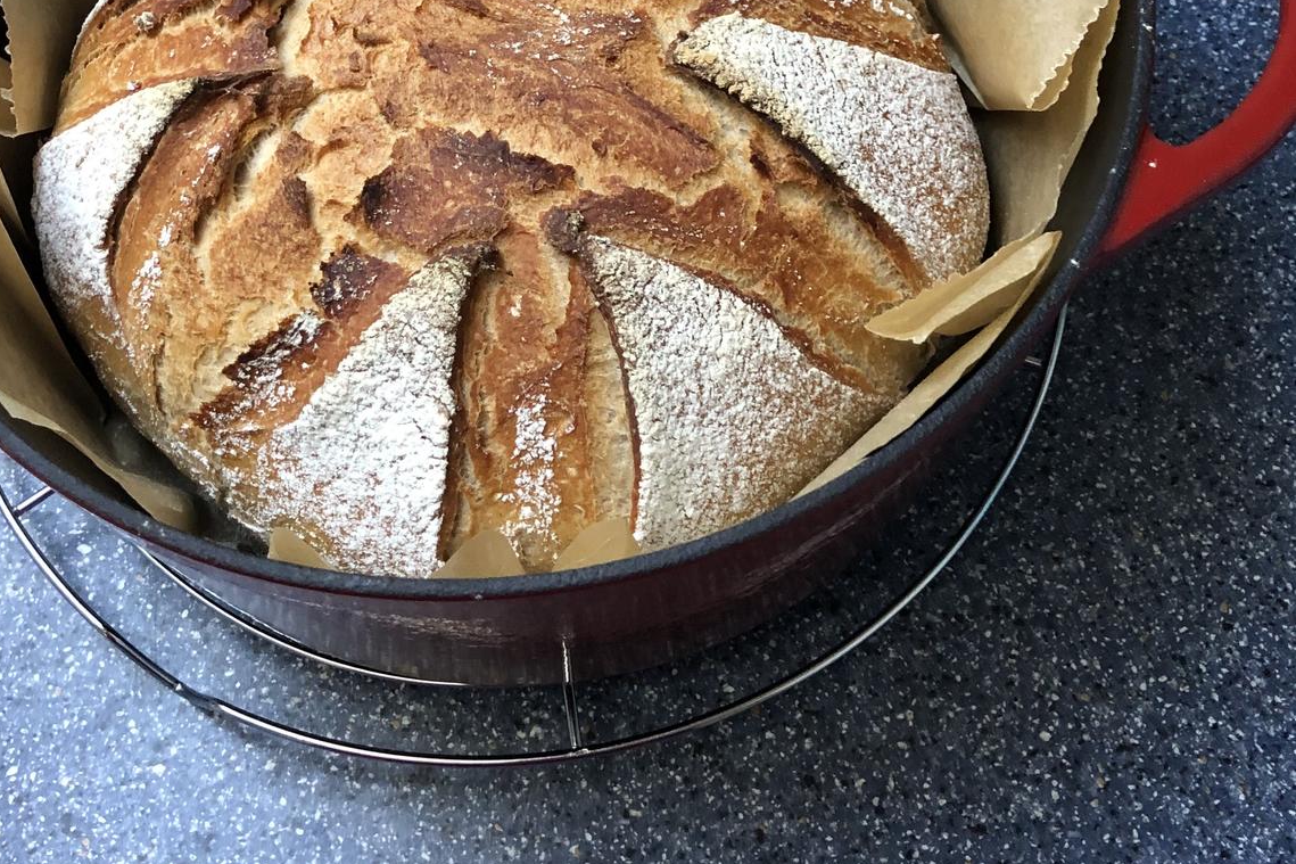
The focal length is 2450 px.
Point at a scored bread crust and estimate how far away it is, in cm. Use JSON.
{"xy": [506, 169], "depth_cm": 53.4}
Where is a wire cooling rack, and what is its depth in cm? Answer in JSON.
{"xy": [451, 705], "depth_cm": 58.1}
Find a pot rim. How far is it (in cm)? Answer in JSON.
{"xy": [646, 560], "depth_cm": 46.9}
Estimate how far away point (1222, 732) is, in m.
0.566
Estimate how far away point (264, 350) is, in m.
0.537
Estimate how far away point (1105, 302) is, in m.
0.619
